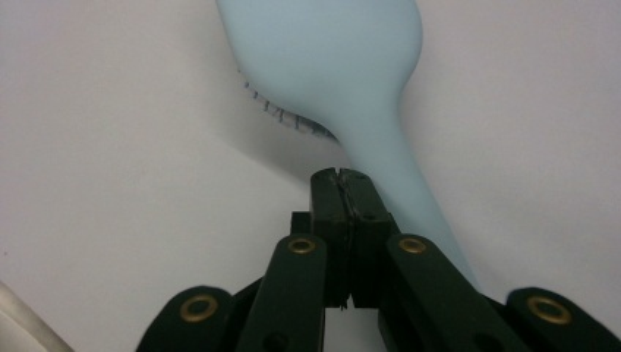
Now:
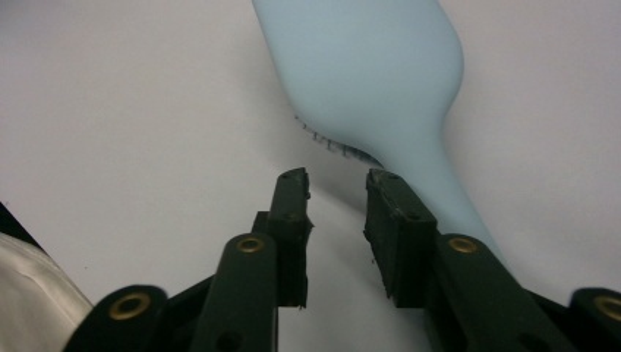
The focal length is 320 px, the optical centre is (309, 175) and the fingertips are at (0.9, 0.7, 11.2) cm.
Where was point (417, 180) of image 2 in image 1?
[372, 157]
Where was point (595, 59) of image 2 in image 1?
[545, 39]
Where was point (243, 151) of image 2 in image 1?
[190, 124]
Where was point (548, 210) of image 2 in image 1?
[496, 187]
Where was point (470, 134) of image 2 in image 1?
[426, 110]
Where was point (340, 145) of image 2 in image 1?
[293, 117]
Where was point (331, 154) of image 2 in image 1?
[285, 128]
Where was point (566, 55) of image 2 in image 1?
[519, 33]
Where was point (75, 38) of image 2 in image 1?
out of view
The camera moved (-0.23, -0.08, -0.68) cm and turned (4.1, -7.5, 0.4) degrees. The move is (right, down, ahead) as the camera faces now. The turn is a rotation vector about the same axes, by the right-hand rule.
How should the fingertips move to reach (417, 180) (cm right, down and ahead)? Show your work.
Same point in image 1: (372, 157)
Lens distortion: small
Without the rotation = (372, 157) rotated by (-4.1, 7.5, -0.4) degrees = (417, 179)
Disparity in y = 179 - 180 = -1 px, too small to triangulate
Depth ≈ 10.5 cm
Right of the camera = (x - centre x) · depth / focal length = (417 - 309) · 10.5 / 320 = 3.5 cm
Down from the camera = (y - centre y) · depth / focal length = (180 - 175) · 10.5 / 320 = 0.2 cm
Offset = (right, down, depth) - fingertips = (3.5, 0.2, 10.5) - (0.9, 0.7, 11.2) = (2.6, -0.5, -0.7) cm
Between the fingers? maybe
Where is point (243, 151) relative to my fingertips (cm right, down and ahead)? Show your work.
Same point in image 1: (190, 124)
Lens distortion: small
Without the rotation = (190, 124) rotated by (-4.1, 7.5, -0.4) degrees = (236, 149)
Disparity in x = 236 - 243 = -7 px, too small to triangulate
Depth ≈ 15.5 cm
Right of the camera = (x - centre x) · depth / focal length = (243 - 309) · 15.5 / 320 = -3.2 cm
Down from the camera = (y - centre y) · depth / focal length = (151 - 175) · 15.5 / 320 = -1.2 cm
Offset = (right, down, depth) - fingertips = (-3.2, -1.2, 15.5) - (0.9, 0.7, 11.2) = (-4.1, -1.9, 4.3) cm
Between the fingers? no
